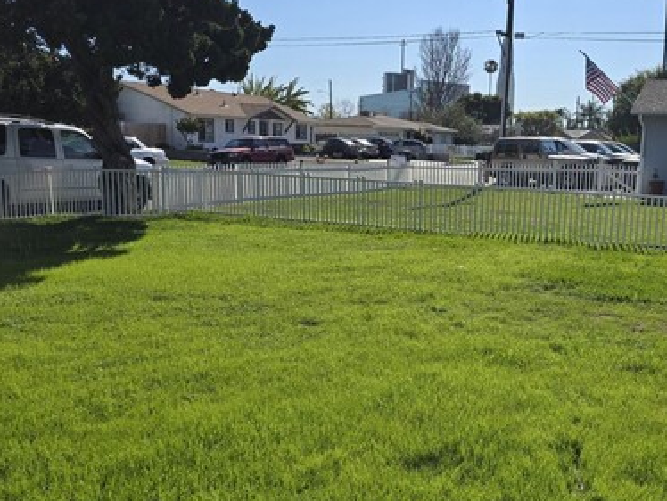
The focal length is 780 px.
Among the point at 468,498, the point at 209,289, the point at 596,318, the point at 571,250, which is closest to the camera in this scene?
the point at 468,498

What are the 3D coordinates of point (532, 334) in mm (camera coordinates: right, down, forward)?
(1676, 707, 6420)

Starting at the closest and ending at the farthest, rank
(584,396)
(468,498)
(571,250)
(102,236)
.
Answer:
(468,498), (584,396), (571,250), (102,236)

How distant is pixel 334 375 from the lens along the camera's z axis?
5303mm

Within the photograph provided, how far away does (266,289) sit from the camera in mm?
8461

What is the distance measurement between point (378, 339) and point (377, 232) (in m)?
7.44

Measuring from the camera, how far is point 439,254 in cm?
1113

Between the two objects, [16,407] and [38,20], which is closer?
[16,407]

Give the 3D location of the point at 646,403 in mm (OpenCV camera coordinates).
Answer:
(1926, 946, 4607)

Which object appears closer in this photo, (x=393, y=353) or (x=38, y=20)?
(x=393, y=353)

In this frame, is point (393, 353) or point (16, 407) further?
point (393, 353)

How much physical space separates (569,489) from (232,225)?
11818 mm

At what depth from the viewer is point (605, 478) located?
3565 mm

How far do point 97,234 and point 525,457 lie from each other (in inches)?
433

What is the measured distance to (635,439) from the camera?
403 centimetres

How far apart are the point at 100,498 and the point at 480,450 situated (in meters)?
1.82

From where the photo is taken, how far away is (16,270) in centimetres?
1003

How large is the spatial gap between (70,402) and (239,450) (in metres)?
1.41

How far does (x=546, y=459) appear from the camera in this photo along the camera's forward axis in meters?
3.79

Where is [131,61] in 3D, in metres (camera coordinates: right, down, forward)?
(-3.75, -3.54, 15.28)

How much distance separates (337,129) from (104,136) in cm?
5849

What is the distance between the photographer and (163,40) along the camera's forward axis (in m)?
15.0

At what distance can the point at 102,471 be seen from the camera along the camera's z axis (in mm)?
3867
